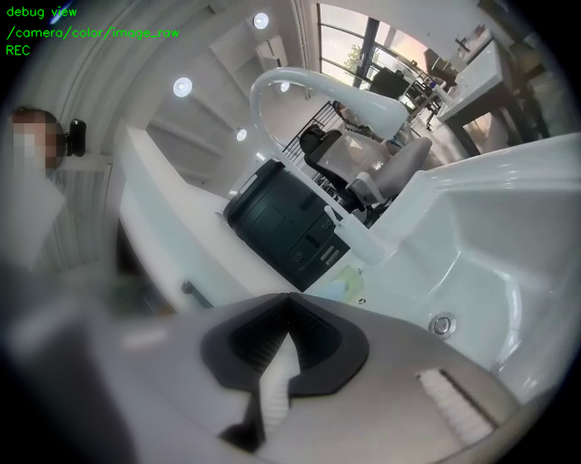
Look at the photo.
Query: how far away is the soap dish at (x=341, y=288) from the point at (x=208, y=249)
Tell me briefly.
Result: Around 46.9 centimetres, point to point.
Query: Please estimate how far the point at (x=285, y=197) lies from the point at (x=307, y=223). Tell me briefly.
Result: Looks like 18.9 centimetres.
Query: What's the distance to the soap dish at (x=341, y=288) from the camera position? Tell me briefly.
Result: Maybe 30.3 centimetres.
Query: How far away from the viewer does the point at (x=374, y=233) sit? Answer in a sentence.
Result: The point at (x=374, y=233) sits about 31.9 centimetres away.
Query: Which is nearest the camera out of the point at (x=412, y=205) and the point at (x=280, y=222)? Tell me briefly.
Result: Going with the point at (x=412, y=205).
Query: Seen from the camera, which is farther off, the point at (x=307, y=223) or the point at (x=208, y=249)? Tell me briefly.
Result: The point at (x=307, y=223), I'd say.
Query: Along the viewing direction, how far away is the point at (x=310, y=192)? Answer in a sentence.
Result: It's about 75.7 centimetres away.
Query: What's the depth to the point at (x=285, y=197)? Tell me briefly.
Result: Maybe 75.0 centimetres.
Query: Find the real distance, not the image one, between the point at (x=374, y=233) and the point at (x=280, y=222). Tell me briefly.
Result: Close to 50.1 centimetres.
